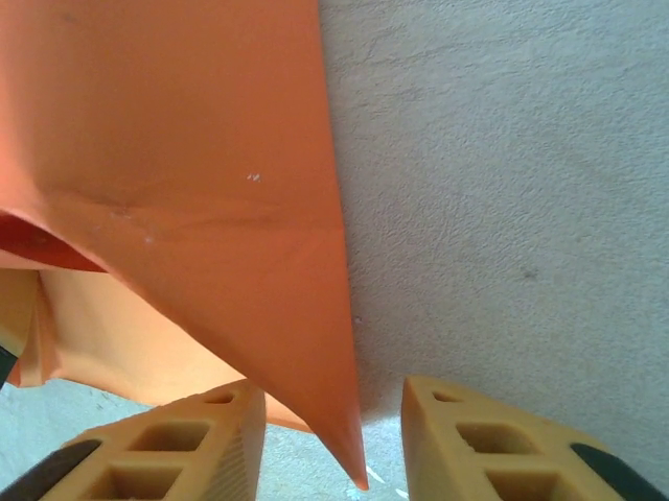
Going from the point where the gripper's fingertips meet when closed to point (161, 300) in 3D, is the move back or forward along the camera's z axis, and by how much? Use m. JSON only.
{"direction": "back", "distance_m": 0.021}

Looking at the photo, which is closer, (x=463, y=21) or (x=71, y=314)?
(x=463, y=21)

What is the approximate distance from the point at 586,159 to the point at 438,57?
0.036 m

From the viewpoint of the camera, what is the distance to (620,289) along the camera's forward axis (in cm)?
7.8

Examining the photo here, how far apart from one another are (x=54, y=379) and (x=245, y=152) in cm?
16.0

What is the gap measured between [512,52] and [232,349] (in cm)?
8.0

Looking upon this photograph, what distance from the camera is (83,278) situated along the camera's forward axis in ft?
0.484

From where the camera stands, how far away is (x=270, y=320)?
0.282ft

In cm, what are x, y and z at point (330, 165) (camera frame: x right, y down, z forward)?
(0.0, -2.0, 9.9)

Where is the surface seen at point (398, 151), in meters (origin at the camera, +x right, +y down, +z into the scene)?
(0.015, -0.022, 0.094)

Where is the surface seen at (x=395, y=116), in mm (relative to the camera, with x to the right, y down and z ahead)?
(14, -30, 93)

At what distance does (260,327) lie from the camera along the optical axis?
0.084 meters

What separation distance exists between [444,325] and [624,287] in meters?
0.036

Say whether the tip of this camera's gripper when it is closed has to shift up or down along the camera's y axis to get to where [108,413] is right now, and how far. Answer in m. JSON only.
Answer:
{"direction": "down", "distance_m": 0.034}

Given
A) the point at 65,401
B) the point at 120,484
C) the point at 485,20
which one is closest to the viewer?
the point at 120,484

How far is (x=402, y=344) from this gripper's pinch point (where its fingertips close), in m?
0.021

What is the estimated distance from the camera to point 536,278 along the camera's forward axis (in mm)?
85

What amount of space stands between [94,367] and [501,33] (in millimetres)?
174

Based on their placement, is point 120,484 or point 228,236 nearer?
point 120,484

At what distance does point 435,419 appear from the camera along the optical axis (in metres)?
0.072

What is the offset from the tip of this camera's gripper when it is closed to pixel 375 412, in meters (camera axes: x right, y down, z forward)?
(0.011, 0.009, 0.014)

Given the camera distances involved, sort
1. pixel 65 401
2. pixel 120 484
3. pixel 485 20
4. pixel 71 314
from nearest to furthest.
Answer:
pixel 120 484
pixel 485 20
pixel 71 314
pixel 65 401

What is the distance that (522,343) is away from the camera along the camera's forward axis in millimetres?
88

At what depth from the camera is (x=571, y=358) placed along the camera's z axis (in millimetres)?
84

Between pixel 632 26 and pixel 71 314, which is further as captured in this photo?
pixel 71 314

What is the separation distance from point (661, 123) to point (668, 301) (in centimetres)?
3.2

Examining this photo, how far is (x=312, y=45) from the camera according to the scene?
9.5cm
